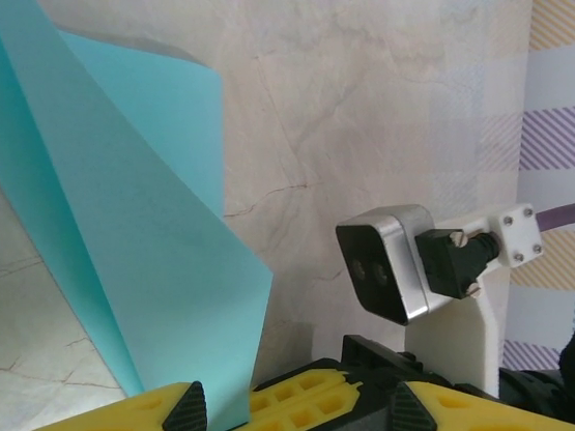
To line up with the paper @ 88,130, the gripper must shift left.
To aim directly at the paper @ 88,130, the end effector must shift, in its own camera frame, up.
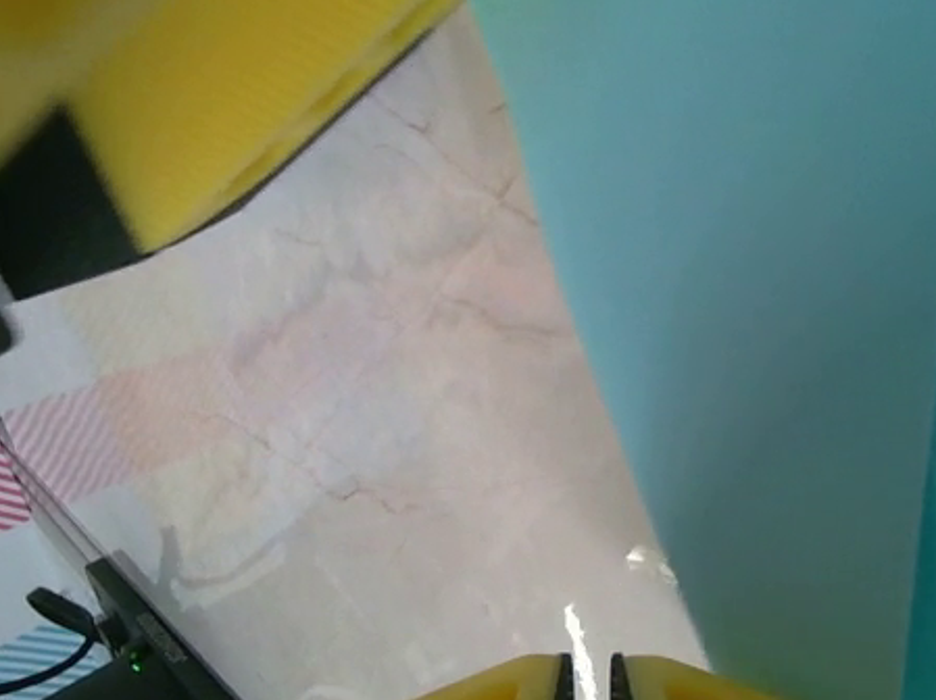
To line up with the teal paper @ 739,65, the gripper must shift right.
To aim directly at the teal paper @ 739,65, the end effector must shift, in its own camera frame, up.
